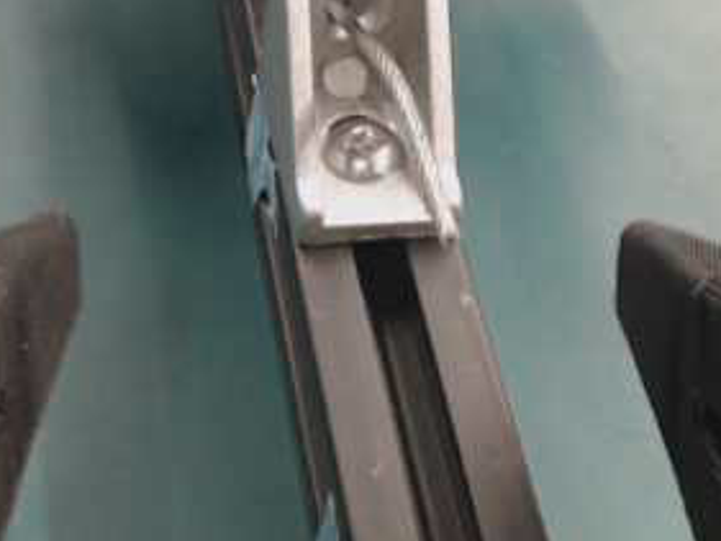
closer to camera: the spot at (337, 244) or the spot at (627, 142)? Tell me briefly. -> That would be the spot at (337, 244).
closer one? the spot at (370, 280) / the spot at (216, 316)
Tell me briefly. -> The spot at (370, 280), I think.
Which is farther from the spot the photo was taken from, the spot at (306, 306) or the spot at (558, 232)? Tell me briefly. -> The spot at (558, 232) is deeper.
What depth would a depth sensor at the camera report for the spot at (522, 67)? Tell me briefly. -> Estimated at 10.4 inches.
